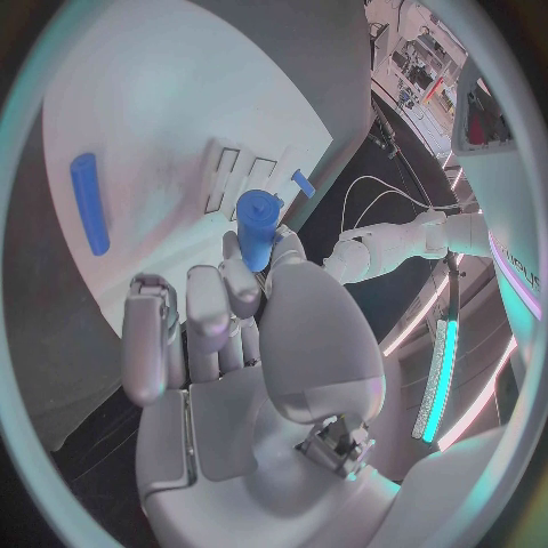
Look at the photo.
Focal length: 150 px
Checking the surface at [155, 195] against the surface at [357, 256], the farther from the camera turns out to be the surface at [357, 256].
Comparing how far the surface at [295, 207] and the surface at [166, 158] are from the camera, the nearer is the surface at [166, 158].
Out of the surface at [384, 168] and the surface at [219, 187], closest to the camera is the surface at [219, 187].
The surface at [399, 231] has a depth from the camera of 0.31 meters.
The estimated distance from the surface at [219, 187] to the surface at [384, 168] is 0.75 meters.
